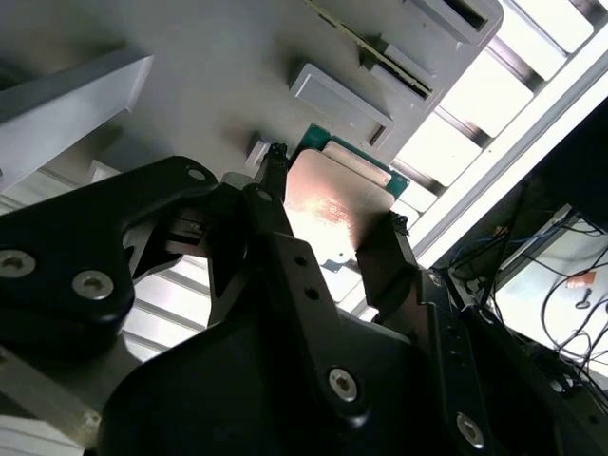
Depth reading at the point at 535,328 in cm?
135.9 cm
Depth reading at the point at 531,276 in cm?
121.5 cm
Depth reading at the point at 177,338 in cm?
31.6 cm
